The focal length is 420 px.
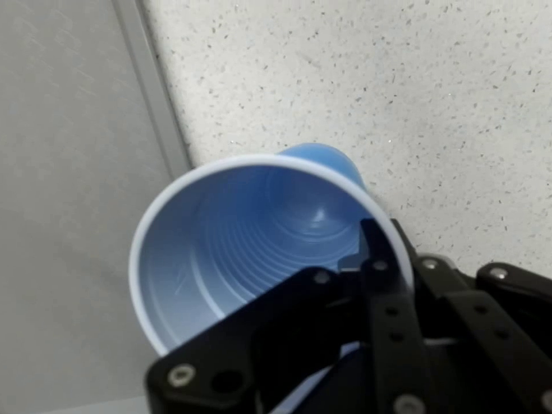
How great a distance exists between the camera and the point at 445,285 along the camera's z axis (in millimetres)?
115

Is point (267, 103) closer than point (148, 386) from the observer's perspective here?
No

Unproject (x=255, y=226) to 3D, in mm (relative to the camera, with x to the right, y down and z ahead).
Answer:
(-10, 10, 216)

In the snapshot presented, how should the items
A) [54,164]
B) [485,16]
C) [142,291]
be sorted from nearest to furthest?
1. [142,291]
2. [485,16]
3. [54,164]

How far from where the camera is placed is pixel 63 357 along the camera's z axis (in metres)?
0.344

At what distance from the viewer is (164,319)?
0.156m

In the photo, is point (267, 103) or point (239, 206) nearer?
point (239, 206)

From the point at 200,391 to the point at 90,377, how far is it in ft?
1.022

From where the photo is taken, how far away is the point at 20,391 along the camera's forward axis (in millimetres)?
360

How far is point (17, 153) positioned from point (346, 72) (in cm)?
22.1

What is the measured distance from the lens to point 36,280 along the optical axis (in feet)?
1.053

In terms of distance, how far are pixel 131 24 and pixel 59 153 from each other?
0.098m

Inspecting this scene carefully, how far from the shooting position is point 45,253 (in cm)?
31.3

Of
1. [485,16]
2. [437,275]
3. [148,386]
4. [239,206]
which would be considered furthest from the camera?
[485,16]

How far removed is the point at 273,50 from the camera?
256 mm

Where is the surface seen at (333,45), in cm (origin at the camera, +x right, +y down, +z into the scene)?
(3.5, -9.7, 25.2)

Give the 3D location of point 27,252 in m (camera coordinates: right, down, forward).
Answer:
(-0.176, 0.033, 0.314)

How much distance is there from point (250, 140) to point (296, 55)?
59 millimetres

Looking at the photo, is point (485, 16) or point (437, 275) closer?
point (437, 275)

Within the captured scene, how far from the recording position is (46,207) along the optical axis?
0.301m

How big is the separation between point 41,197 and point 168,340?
19.6 centimetres

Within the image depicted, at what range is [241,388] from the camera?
0.088 m

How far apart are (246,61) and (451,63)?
124 mm
